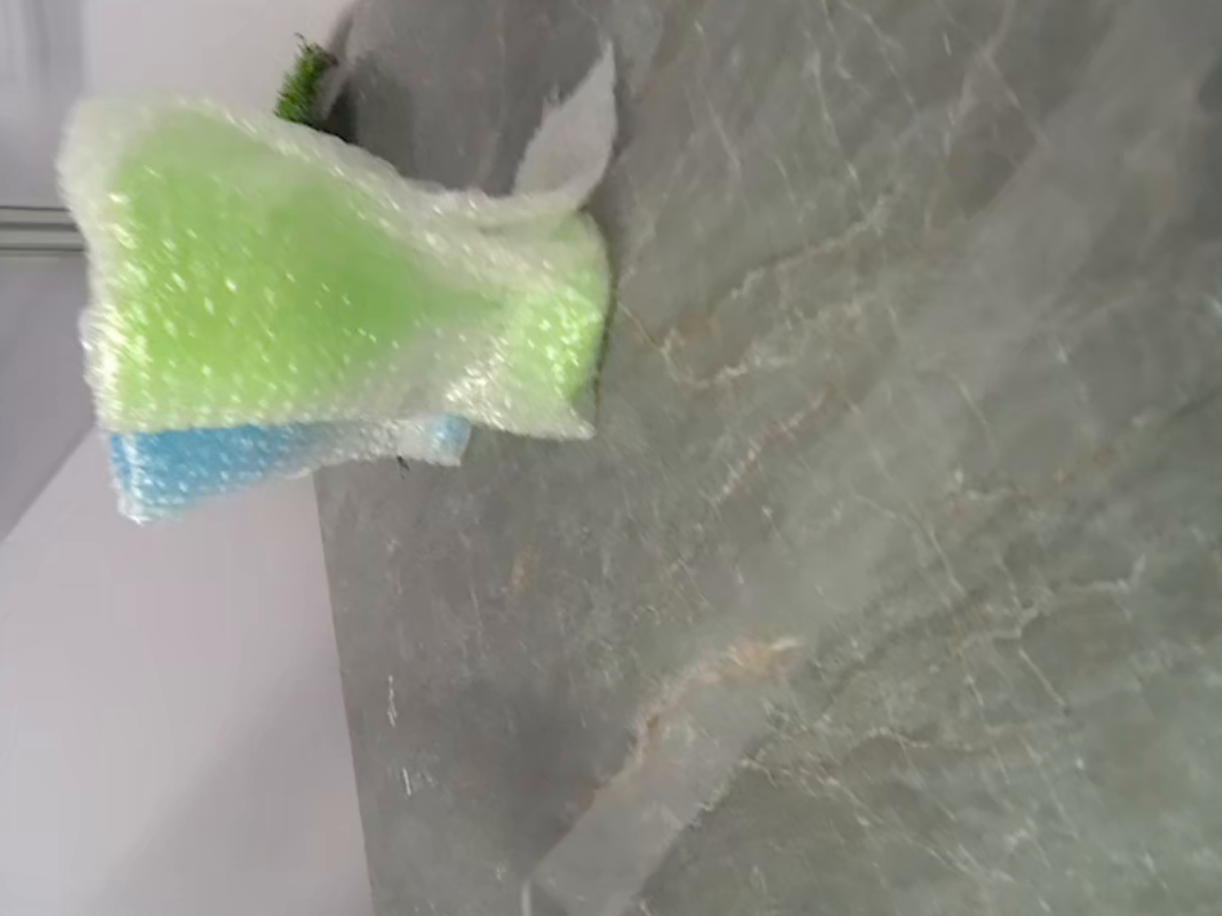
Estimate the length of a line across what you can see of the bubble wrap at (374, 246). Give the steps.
Actual size: about 17.0 cm
Opposite edges: (88, 246), (604, 246)
Size in pixels = 604 - 88 = 516 px
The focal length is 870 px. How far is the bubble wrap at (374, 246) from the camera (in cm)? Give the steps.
Distance = focal length * actual size / size in pixels = 870 * 17.0 / 516 = 28.7 cm
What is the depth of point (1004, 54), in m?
0.185
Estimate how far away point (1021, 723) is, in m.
0.195
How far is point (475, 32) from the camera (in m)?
0.410
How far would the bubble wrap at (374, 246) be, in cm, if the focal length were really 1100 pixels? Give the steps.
Distance = focal length * actual size / size in pixels = 1100 * 17.0 / 516 = 36.2 cm
